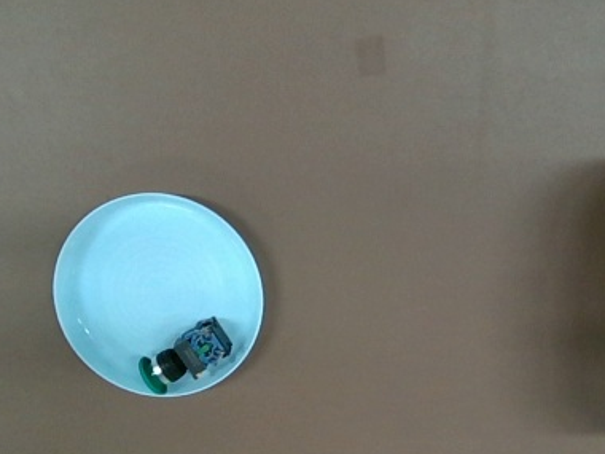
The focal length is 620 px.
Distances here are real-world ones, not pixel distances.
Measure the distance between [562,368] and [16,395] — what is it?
511 mm

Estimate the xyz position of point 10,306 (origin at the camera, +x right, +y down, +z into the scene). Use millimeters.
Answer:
(-266, 73, 559)

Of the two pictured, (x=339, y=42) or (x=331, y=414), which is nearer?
(x=339, y=42)

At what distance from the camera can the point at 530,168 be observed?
52.5cm

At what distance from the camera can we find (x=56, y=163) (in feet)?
1.767

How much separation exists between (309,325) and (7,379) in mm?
290

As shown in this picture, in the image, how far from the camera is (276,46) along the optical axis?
0.519 metres

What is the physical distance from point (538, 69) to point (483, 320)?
0.216 m

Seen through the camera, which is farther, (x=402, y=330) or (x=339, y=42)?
(x=402, y=330)

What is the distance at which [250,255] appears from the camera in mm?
522

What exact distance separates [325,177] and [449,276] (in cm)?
13.9

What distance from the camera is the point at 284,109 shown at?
0.526m

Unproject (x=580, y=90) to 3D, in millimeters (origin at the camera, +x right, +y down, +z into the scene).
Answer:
(228, -111, 515)

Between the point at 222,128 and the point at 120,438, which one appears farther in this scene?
the point at 120,438

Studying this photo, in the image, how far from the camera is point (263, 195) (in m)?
0.537

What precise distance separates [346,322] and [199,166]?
0.187 m

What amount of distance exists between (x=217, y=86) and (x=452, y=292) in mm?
268

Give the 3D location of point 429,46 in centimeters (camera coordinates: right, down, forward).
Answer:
(10.3, -14.4, 51.5)

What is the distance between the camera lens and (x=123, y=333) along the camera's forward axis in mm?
557

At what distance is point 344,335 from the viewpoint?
55.2 centimetres

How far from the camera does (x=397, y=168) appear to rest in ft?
1.737
